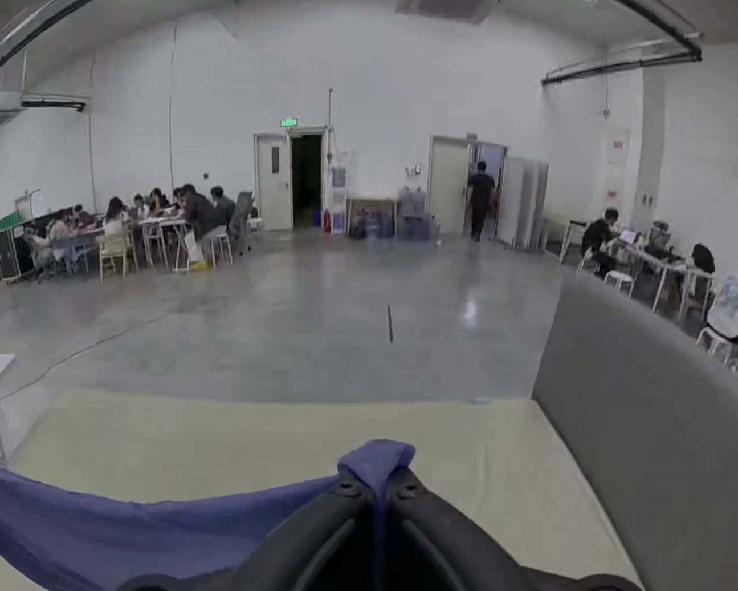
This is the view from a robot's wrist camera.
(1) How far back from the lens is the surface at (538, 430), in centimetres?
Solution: About 90.2 centimetres.
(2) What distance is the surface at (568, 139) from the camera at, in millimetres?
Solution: About 6116 millimetres.
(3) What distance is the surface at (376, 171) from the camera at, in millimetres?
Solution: About 6412 millimetres.
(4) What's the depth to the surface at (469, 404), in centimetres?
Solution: About 104.8 centimetres.
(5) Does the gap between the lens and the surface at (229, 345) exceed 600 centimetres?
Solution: No.
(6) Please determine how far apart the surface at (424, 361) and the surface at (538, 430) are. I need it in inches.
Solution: About 53.6 inches.
